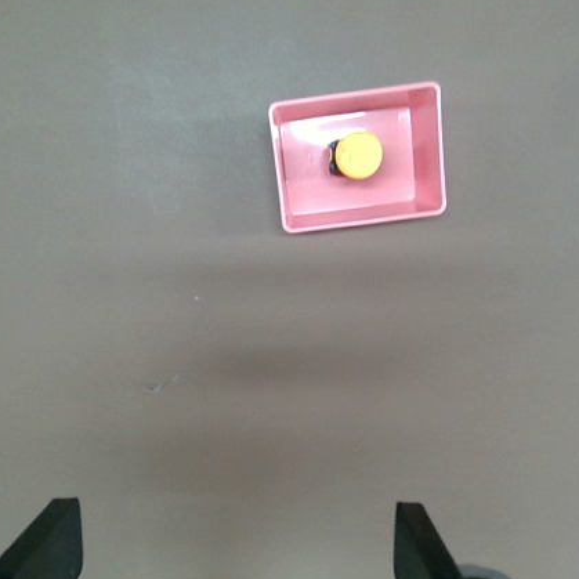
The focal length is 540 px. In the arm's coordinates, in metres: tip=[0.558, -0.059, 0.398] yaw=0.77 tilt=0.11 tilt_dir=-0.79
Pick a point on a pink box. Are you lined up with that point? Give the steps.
Pink box: pixel (319, 201)
Spot straight below the gripper: (263, 291)
Gap right in the picture ≈ 0.058 m
Gap up in the picture ≈ 0.091 m
Picture right, in the arm's axes = (cos(yaw), sin(yaw)) = (cos(0.77), sin(0.77)) = (0.718, 0.696)
Picture up, in the arm's axes = (-sin(yaw), cos(yaw)) = (-0.696, 0.718)
Move = gap right · picture right + gap up · picture up = 0.058 · (0.718, 0.696) + 0.091 · (-0.696, 0.718) = (-0.022, 0.106) m
Goal = tip + move = (0.558, -0.059) + (-0.022, 0.106) = (0.536, 0.047) m
Length of the move = √((-0.022)² + 0.106²) = 0.108 m
Lined up (within 0.02 m)? 0.108 ≥ 0.02, so no
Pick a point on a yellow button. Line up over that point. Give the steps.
Yellow button: pixel (359, 149)
Spot straight below the gripper: (263, 291)
Gap right in the picture ≈ 0.083 m
Gap up in the picture ≈ 0.133 m
Picture right, in the arm's axes = (cos(yaw), sin(yaw)) = (cos(0.77), sin(0.77)) = (0.718, 0.696)
Picture up, in the arm's axes = (-sin(yaw), cos(yaw)) = (-0.696, 0.718)
Move = gap right · picture right + gap up · picture up = 0.083 · (0.718, 0.696) + 0.133 · (-0.696, 0.718) = (-0.033, 0.153) m
Goal = tip + move = (0.558, -0.059) + (-0.033, 0.153) = (0.525, 0.094) m
Length of the move = √((-0.033)² + 0.153²) = 0.157 m
Already lined up (within 0.02 m)? 0.157 ≥ 0.02, so no
